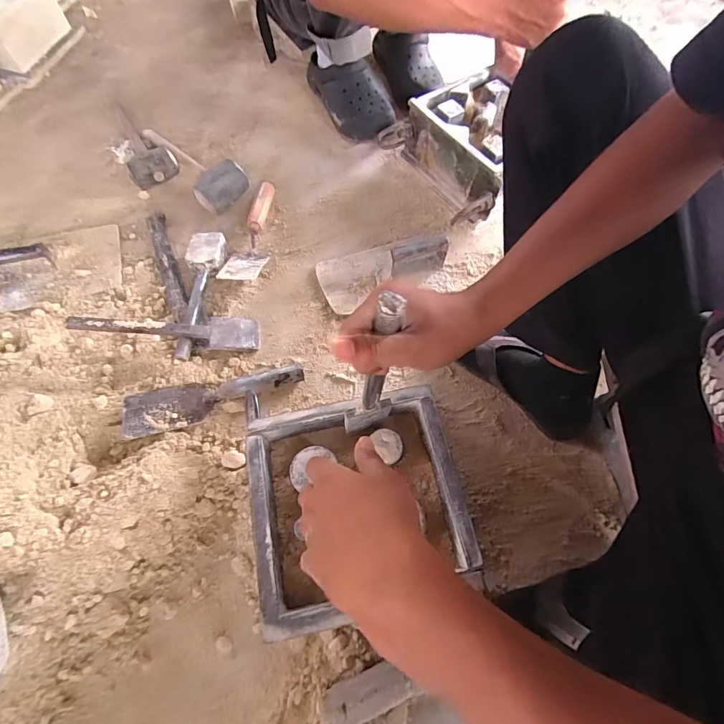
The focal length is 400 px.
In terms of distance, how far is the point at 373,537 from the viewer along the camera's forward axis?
220 millimetres

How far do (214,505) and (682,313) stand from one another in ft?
2.116

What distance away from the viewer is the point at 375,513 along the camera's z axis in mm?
236

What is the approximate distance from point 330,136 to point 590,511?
33.72 inches

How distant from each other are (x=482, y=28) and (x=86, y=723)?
1.029 metres

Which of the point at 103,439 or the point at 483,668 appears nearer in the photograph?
the point at 483,668

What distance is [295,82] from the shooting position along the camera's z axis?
941 mm

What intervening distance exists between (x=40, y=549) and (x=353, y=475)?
0.461 m

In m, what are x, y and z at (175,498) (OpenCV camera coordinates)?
(-0.252, 0.185, 0.541)

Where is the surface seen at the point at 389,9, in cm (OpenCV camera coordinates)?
(3.7, -47.4, 53.9)

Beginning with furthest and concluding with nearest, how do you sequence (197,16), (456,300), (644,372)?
1. (197,16)
2. (644,372)
3. (456,300)

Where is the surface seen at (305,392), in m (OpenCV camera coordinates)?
(-0.091, 0.049, 0.650)

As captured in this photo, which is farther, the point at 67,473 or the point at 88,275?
the point at 88,275

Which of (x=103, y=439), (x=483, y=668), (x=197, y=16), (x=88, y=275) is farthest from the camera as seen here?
(x=197, y=16)

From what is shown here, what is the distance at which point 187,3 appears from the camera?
1056 mm

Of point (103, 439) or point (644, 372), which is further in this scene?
point (103, 439)

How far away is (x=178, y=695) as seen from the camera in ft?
1.616

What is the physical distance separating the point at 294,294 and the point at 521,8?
1.713ft

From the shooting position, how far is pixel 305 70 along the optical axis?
0.934 meters

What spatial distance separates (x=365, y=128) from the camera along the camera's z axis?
845 millimetres

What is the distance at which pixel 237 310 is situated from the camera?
70.4 centimetres

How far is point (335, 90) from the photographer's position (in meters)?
0.834

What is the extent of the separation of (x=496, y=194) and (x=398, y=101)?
14.88 inches
